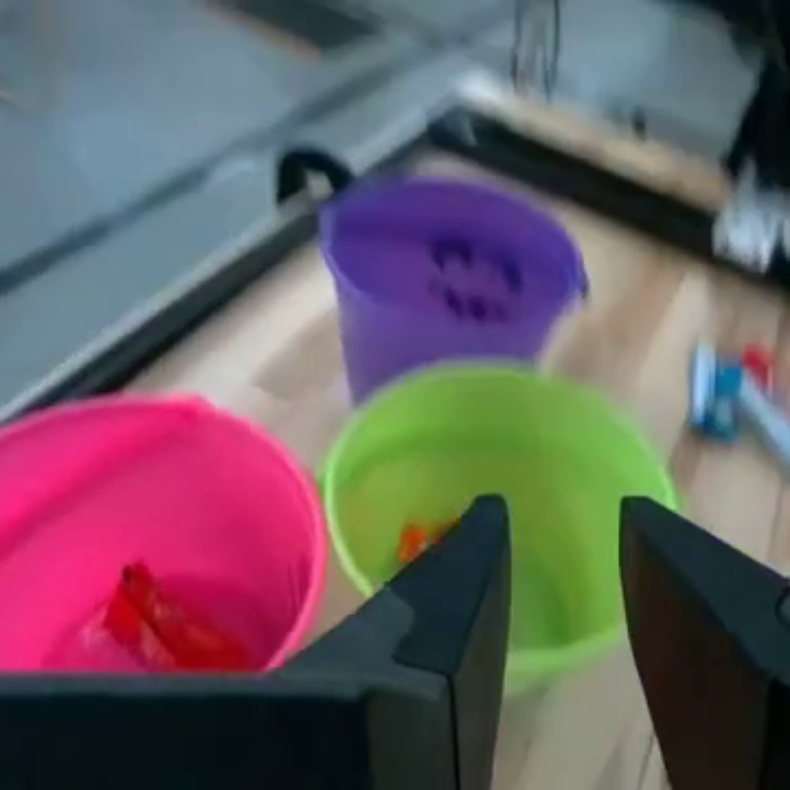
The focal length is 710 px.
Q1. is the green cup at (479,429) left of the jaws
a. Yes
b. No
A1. a

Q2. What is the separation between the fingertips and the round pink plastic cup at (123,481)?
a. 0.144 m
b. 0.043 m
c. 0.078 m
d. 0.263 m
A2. d

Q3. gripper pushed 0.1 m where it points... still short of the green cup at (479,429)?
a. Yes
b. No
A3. a

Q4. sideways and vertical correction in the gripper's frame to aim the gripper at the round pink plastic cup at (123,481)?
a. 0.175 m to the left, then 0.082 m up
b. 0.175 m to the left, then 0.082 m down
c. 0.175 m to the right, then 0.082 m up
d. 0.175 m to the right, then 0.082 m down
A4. b

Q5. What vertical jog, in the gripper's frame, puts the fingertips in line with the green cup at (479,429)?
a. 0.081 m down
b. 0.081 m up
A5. a

